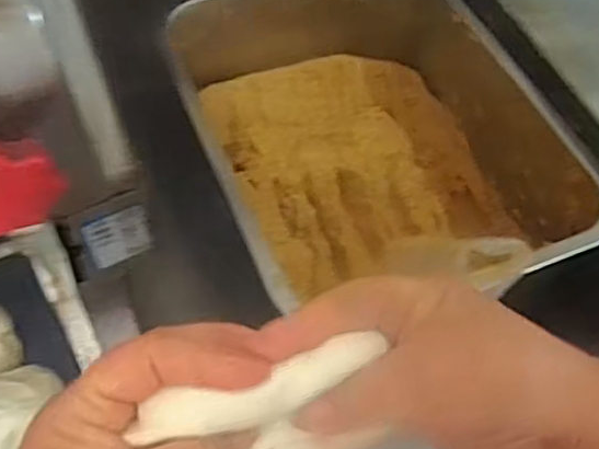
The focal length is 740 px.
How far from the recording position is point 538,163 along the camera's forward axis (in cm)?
57.9

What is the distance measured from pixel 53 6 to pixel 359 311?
0.200m

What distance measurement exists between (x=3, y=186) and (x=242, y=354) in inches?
4.52

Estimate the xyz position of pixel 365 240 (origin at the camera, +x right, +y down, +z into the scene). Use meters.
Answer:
(0.058, 0.013, 0.632)

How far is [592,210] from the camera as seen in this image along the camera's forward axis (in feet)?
1.755

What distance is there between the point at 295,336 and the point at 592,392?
112 millimetres

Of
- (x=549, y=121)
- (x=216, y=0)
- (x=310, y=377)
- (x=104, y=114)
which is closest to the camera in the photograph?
(x=310, y=377)

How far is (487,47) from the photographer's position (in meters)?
0.609

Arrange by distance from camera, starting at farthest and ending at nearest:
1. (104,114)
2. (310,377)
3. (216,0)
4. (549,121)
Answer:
(216,0) > (549,121) > (104,114) > (310,377)

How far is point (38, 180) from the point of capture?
0.306 meters

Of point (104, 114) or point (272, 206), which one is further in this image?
point (272, 206)

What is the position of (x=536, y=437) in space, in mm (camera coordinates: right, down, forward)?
(87, 78, 268)

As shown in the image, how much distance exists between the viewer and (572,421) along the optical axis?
263 mm

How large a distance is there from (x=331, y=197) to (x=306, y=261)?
79 millimetres

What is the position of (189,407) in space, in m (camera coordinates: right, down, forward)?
(-0.037, 0.064, 0.268)

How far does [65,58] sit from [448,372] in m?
0.225

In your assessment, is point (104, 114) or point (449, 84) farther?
point (449, 84)

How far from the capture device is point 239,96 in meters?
0.681

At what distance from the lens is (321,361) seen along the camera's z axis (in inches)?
11.18

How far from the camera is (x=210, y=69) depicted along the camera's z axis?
683mm

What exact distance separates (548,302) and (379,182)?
17.4cm

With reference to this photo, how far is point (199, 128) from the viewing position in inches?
21.14
